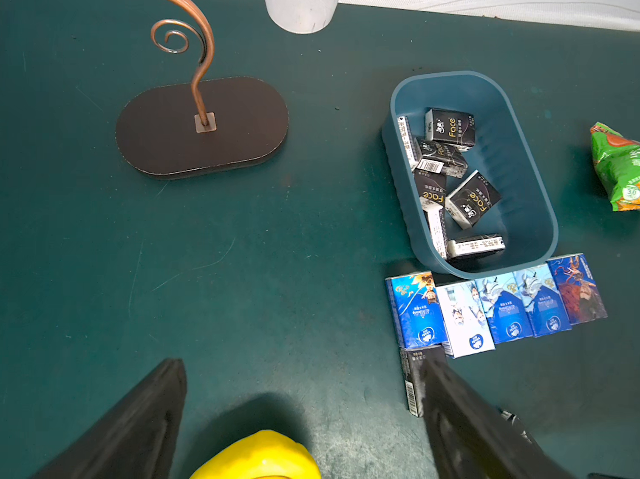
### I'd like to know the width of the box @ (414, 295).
0.055 metres

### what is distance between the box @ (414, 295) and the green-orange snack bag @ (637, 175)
0.329 metres

